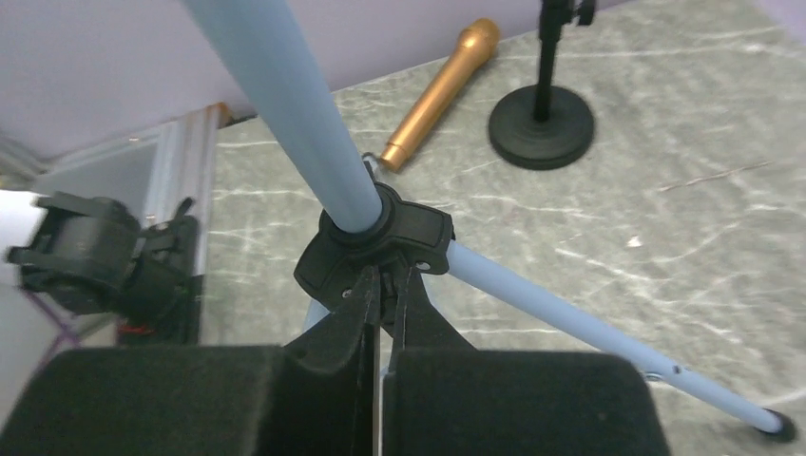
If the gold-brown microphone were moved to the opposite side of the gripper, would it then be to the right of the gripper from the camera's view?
no
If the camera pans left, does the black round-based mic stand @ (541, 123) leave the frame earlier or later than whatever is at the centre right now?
earlier
